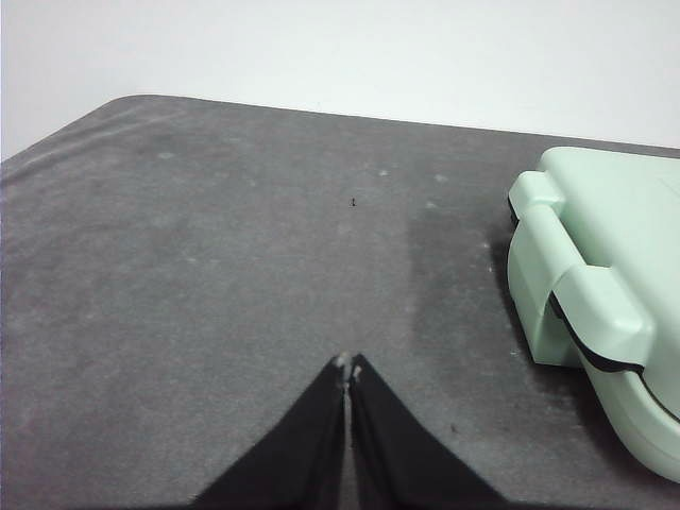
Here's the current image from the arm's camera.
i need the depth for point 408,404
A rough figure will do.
26 cm
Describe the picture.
A pale green, rounded object with a raised clasp-like part sits on a dark grey surface against a plain light background, with a blurry dark shape at the bottom edge.
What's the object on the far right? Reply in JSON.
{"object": "pale green case-like object with rounded edges"}
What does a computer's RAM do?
Holds data in active use
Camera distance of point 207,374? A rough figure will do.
27 cm
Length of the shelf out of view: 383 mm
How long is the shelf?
383 mm
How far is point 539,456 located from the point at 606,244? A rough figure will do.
12 cm
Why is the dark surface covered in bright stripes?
The dark surface isn't striped; it's a plain, mottled grey.
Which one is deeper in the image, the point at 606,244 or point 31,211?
Point 31,211
